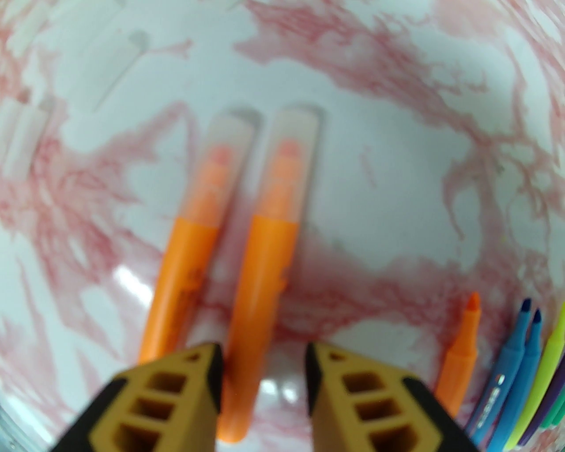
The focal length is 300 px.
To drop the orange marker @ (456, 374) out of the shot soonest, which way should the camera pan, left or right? left
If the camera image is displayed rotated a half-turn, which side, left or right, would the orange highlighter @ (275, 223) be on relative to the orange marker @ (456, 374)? right
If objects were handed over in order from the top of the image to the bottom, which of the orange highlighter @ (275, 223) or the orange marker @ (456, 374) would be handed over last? the orange marker
